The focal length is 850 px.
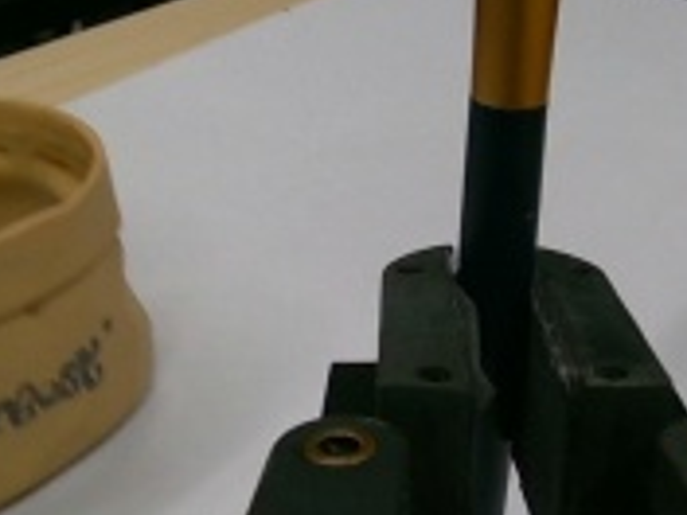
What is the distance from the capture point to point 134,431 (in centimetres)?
24.3

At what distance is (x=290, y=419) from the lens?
0.807 ft

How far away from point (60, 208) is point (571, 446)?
149 mm

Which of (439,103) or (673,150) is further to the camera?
(439,103)

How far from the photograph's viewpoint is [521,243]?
0.309 ft

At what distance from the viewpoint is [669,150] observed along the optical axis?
0.363 meters

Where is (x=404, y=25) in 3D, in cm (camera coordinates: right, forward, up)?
(3.3, 45.6, 12.2)

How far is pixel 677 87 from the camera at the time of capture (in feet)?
1.341

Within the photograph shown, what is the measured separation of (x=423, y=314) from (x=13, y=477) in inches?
6.36

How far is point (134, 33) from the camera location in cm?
50.1

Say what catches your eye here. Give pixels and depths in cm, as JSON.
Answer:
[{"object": "pen", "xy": [501, 146], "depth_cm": 9.0}]

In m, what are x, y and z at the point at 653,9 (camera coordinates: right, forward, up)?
(0.180, 0.485, 0.143)

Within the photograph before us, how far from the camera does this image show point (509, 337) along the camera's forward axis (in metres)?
0.098

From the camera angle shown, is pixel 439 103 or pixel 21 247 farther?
pixel 439 103

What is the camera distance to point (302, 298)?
0.288 m

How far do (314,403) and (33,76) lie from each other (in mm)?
288

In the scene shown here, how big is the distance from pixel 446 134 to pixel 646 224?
97 millimetres

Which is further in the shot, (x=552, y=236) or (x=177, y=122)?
(x=177, y=122)
